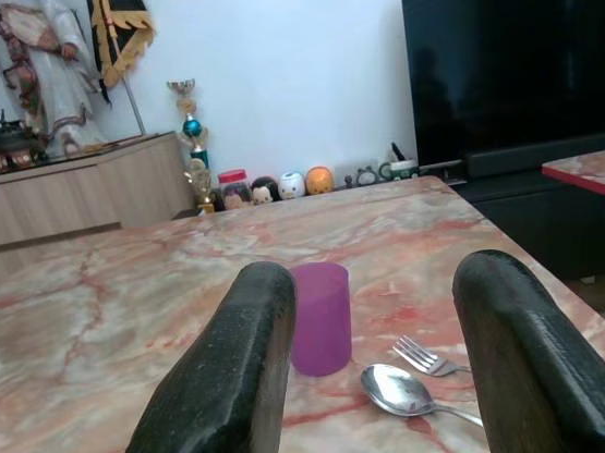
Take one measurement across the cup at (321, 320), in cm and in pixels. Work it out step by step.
Actual size ~ 9.9 cm
Edge pixels: (321, 262), (321, 376)
Size in pixels = 376 - 262 = 114 px
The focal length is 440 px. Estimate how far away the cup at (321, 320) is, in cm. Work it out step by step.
Distance = focal length * actual size / size in pixels = 440 * 9.9 / 114 = 38.2 cm
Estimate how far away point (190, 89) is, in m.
1.544
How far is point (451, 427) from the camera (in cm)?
30.8
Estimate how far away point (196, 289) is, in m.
0.617
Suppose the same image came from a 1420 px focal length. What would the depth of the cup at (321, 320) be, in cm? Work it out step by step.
Distance = focal length * actual size / size in pixels = 1420 * 9.9 / 114 = 123.3 cm
